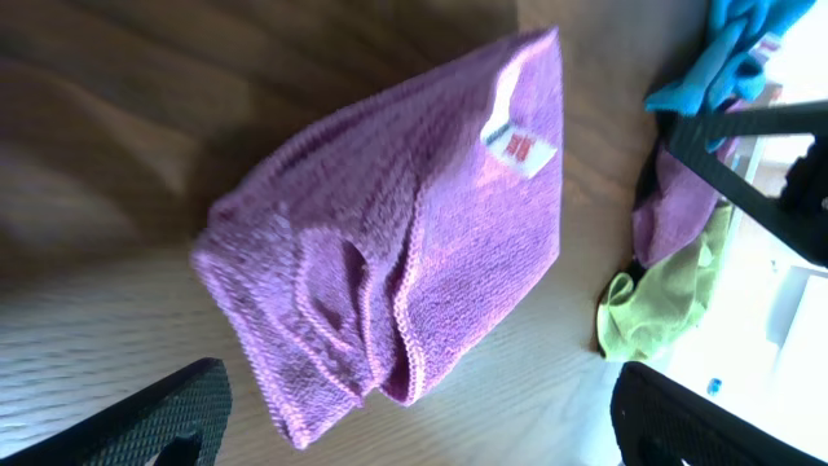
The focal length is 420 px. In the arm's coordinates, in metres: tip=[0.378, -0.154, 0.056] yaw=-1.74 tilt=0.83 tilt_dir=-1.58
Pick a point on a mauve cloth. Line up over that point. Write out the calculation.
Mauve cloth: at (378, 244)
Where the gripper would land: (308, 316)
Gap right in the image ≈ 0.007 m
Gap up in the image ≈ 0.026 m
Image right, in the arm's axes = (cos(yaw), sin(yaw)) = (cos(-1.74), sin(-1.74)) = (-0.168, -0.986)
Image up, in the arm's axes = (-sin(yaw), cos(yaw)) = (0.986, -0.168)
Move = gap right × image right + gap up × image up = 0.007 × (-0.168, -0.986) + 0.026 × (0.986, -0.168) = (0.024, -0.011) m
Goal = tip + move = (0.378, -0.154) + (0.024, -0.011) = (0.402, -0.165) m
Length of the move = √(0.024² + (-0.011)²) = 0.026 m
Lined up already (within 0.02 m)? 0.026 ≥ 0.02, so no
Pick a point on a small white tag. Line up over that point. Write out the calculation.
Small white tag: at (522, 150)
Where the gripper would land: (308, 316)
Gap right in the image ≈ 0.070 m
Gap up in the image ≈ 0.043 m
Image right, in the arm's axes = (cos(yaw), sin(yaw)) = (cos(-1.74), sin(-1.74)) = (-0.168, -0.986)
Image up, in the arm's axes = (-sin(yaw), cos(yaw)) = (0.986, -0.168)
Move = gap right × image right + gap up × image up = 0.070 × (-0.168, -0.986) + 0.043 × (0.986, -0.168) = (0.031, -0.076) m
Goal = tip + move = (0.378, -0.154) + (0.031, -0.076) = (0.409, -0.230) m
Length of the move = √(0.031² + (-0.076)²) = 0.082 m
Lined up already (within 0.02 m)? 0.082 ≥ 0.02, so no
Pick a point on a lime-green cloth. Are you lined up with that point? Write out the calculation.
Lime-green cloth: at (651, 311)
Where the gripper would land: (308, 316)
Gap right in the image ≈ 0.376 m
Gap up in the image ≈ -0.146 m
Image right, in the arm's axes = (cos(yaw), sin(yaw)) = (cos(-1.74), sin(-1.74)) = (-0.168, -0.986)
Image up, in the arm's axes = (-sin(yaw), cos(yaw)) = (0.986, -0.168)
Move = gap right × image right + gap up × image up = 0.376 × (-0.168, -0.986) + (-0.146) × (0.986, -0.168) = (-0.207, -0.346) m
Goal = tip + move = (0.378, -0.154) + (-0.207, -0.346) = (0.171, -0.500) m
Length of the move = √((-0.207)² + (-0.346)²) = 0.403 m
Lined up (within 0.02 m)? 0.403 ≥ 0.02, so no
